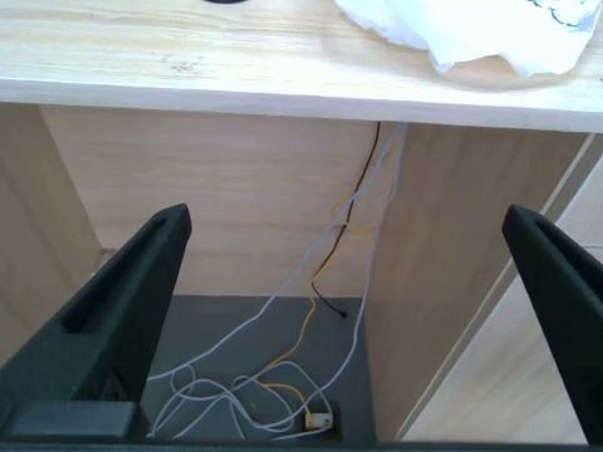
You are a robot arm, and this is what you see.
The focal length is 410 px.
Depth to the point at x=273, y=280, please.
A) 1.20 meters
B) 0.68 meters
A) 1.20 meters

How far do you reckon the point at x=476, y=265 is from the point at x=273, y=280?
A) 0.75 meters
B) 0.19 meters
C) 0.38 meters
A) 0.75 meters

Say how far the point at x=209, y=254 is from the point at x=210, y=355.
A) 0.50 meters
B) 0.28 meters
B) 0.28 meters

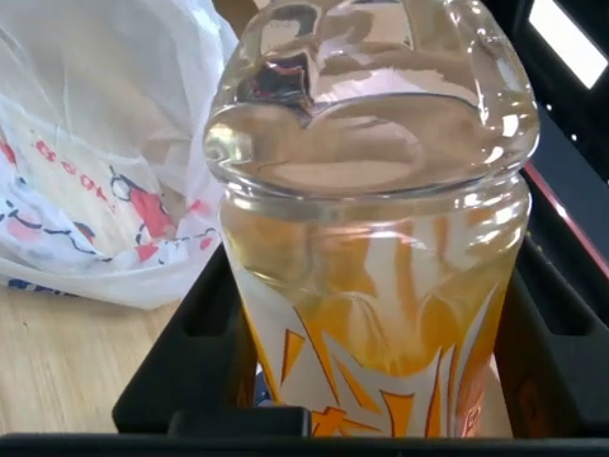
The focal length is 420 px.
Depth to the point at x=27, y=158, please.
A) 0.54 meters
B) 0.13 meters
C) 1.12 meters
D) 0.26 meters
D) 0.26 meters

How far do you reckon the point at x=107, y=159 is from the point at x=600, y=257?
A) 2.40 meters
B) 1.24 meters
A) 2.40 meters

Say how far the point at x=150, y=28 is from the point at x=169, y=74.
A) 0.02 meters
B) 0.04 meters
B) 0.04 meters

